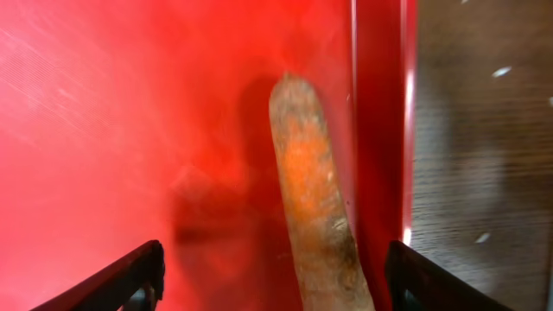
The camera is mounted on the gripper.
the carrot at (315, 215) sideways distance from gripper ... right: 14 mm
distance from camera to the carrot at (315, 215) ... 94 mm
